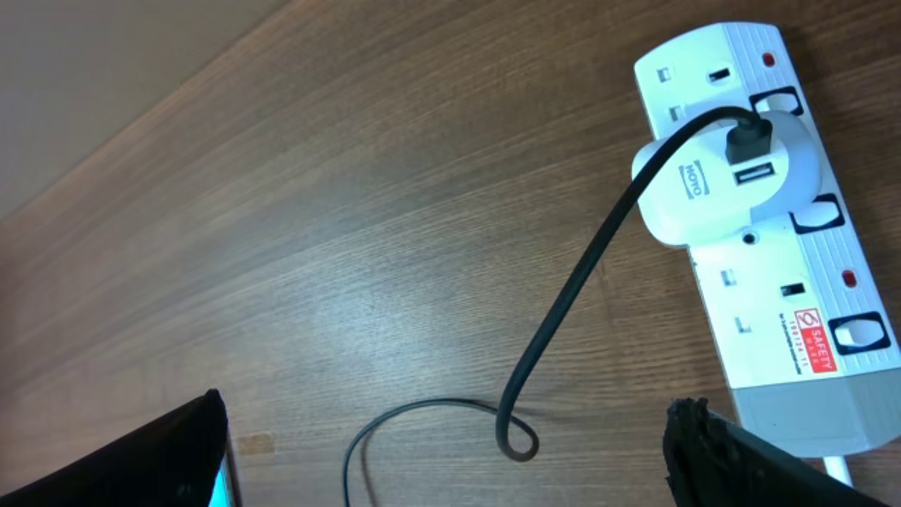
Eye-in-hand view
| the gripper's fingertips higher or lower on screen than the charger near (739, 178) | lower |
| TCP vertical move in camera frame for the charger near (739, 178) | up |
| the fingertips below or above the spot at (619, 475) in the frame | above |
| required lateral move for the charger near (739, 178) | right |
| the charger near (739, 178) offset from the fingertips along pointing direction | 11.5 centimeters |
